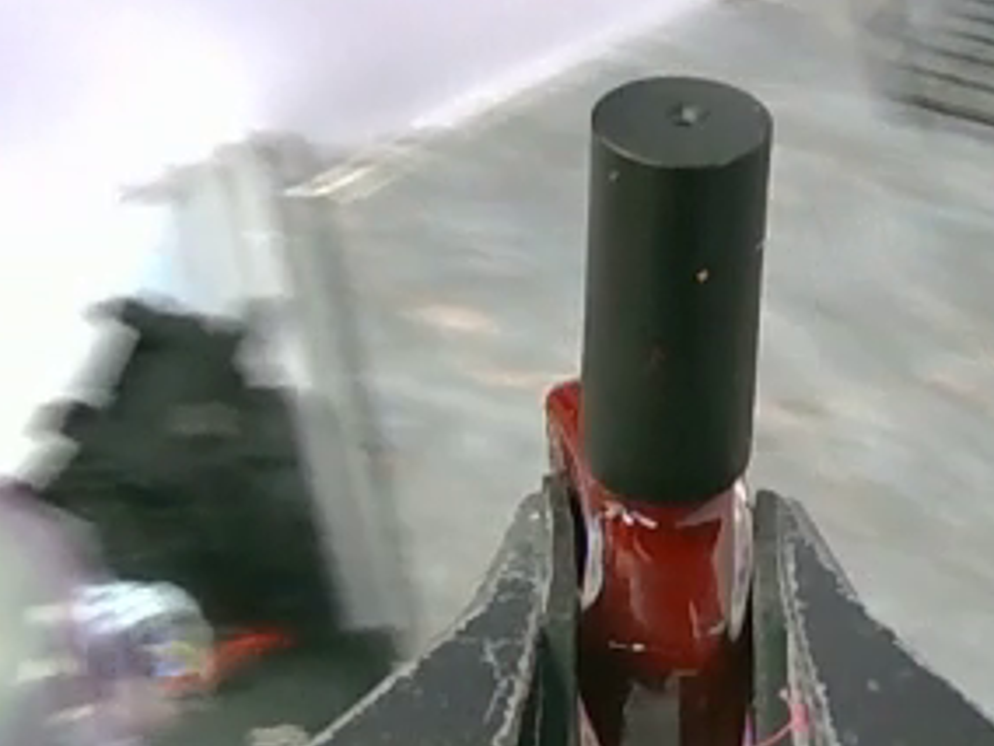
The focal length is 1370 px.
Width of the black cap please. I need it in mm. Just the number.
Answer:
15
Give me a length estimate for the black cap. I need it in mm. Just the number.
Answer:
37
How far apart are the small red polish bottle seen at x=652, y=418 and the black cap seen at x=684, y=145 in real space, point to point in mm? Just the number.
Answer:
25
